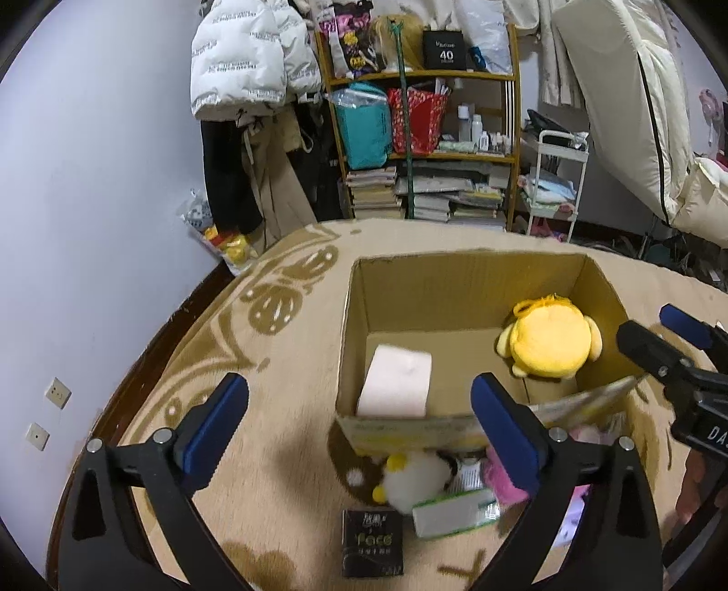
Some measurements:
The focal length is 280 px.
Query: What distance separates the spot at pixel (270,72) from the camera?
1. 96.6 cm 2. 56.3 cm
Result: 2
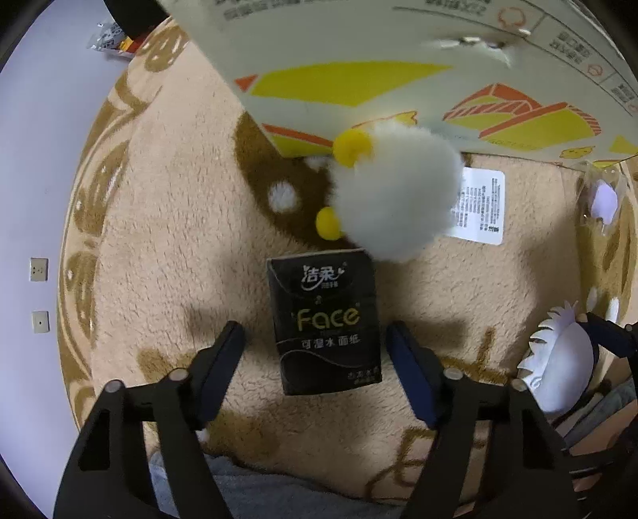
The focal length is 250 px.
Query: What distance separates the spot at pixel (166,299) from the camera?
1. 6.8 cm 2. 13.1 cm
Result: 2
